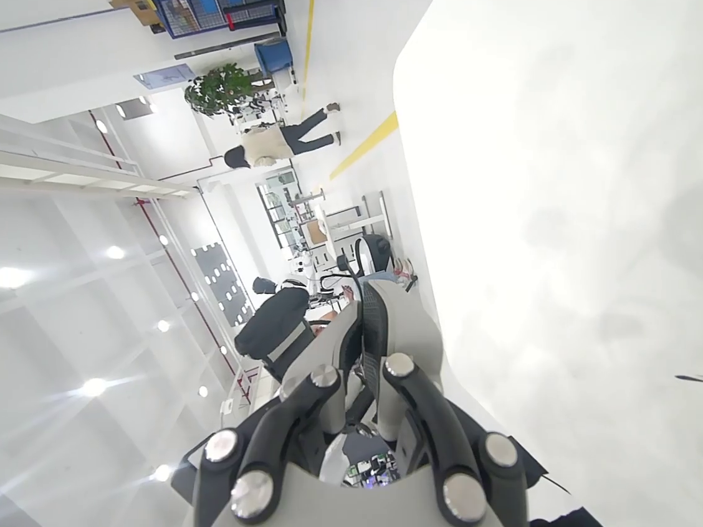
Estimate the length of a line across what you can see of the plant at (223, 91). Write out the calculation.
True size ≈ 106.9 cm
Edge pixels: (192, 108), (250, 77)
Apparent size = √((250 − 192)² + (108 − 77)²) = 66 px
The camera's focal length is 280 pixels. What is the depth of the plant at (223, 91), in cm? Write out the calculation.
Depth = focal length × true size / apparent size = 280 × 106.9 / 66 = 453.5 cm
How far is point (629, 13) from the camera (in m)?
0.15
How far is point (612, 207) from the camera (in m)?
0.20
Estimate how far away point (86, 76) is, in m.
3.57
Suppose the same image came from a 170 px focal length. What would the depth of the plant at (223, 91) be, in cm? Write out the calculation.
Depth = focal length × true size / apparent size = 170 × 106.9 / 66 = 275.3 cm
